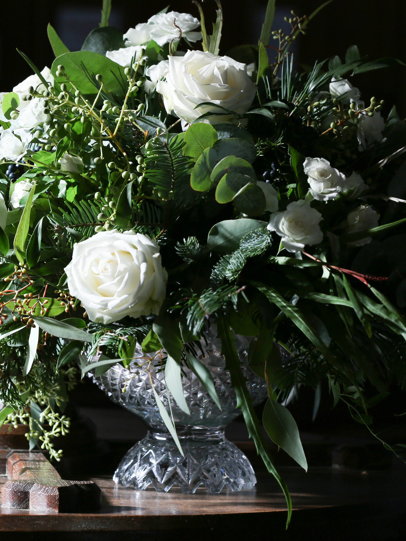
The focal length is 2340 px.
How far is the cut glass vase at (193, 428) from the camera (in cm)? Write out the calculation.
Edges: (94, 381), (264, 382)
True size ≈ 12.3 cm
Apparent size = sqrt((264 - 94)^2 + (382 - 381)^2) = 170 px
Depth = focal length * true size / apparent size = 2340 * 12.3 / 170 = 169.3 cm
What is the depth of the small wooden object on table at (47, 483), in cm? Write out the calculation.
Edges: (3, 485), (101, 495)
True size ≈ 6.8 cm
Apparent size = sqrt((101 - 3)^2 + (495 - 485)^2) = 99 px
Depth = focal length * true size / apparent size = 2340 * 6.8 / 99 = 160.7 cm
